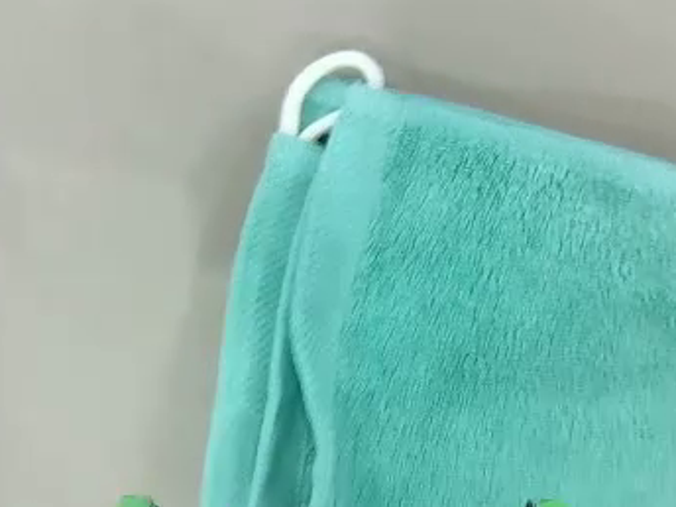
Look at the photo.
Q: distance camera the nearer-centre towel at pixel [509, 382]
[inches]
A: Approximately 8.2 inches.
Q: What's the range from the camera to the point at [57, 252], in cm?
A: Estimated at 21.4 centimetres.
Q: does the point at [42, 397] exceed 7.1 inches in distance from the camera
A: yep
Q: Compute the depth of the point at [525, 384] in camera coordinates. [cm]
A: Roughly 21.0 centimetres from the viewpoint.
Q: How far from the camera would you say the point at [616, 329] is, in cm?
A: Depth: 20.6 centimetres.
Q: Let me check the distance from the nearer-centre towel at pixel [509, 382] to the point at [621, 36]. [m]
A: Around 0.114 metres, point to point.
